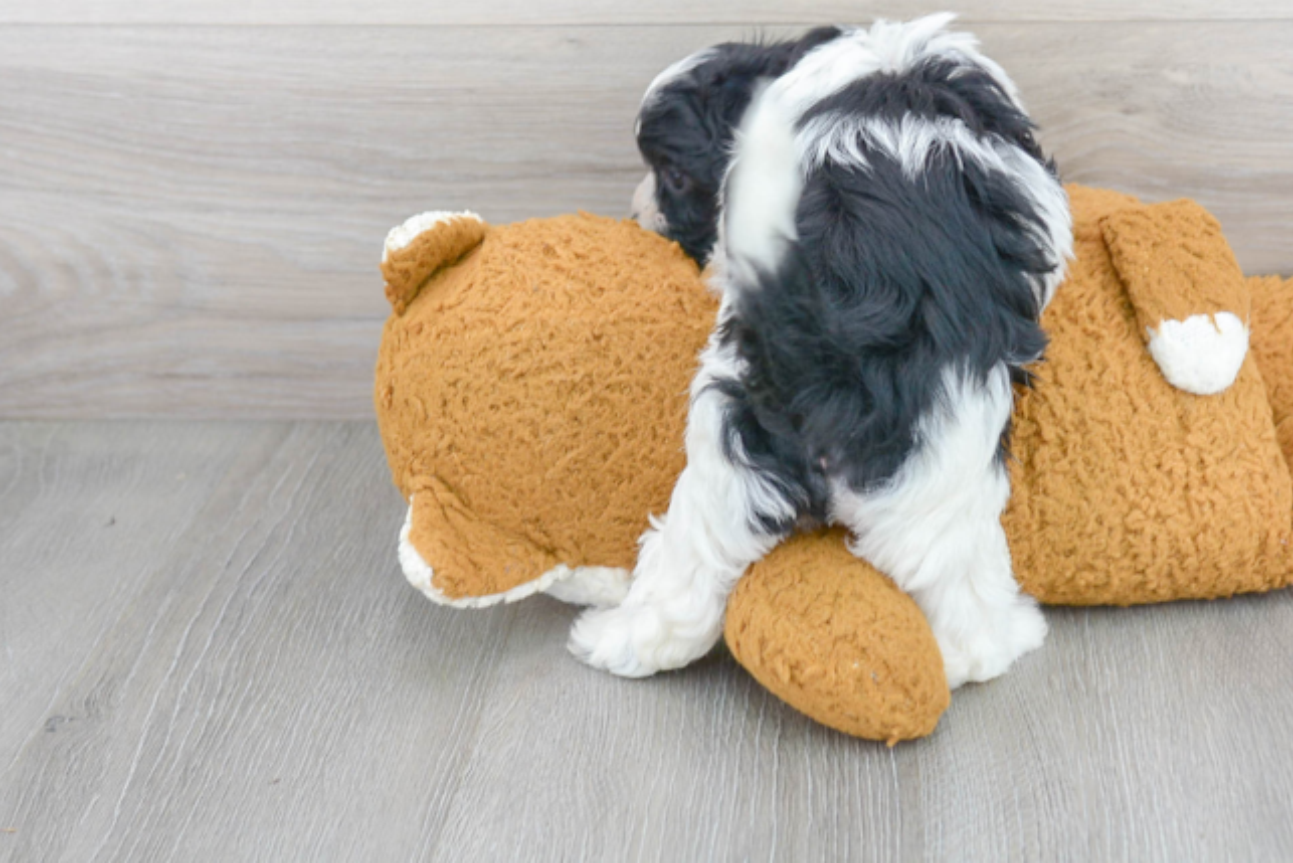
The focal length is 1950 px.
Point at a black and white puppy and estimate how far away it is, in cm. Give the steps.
Position in the image: (849, 328)
Edge pixels: (692, 660), (873, 27)
Apparent size = √((873 - 692)² + (660 - 27)²) = 658 px
Physical size ≈ 25.7 cm
Distance = focal length × physical size / apparent size = 1950 × 25.7 / 658 = 76.2 cm
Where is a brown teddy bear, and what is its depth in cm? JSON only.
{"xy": [1100, 439], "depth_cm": 83.0}
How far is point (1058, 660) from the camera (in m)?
0.832
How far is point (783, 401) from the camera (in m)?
0.751
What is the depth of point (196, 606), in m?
0.888
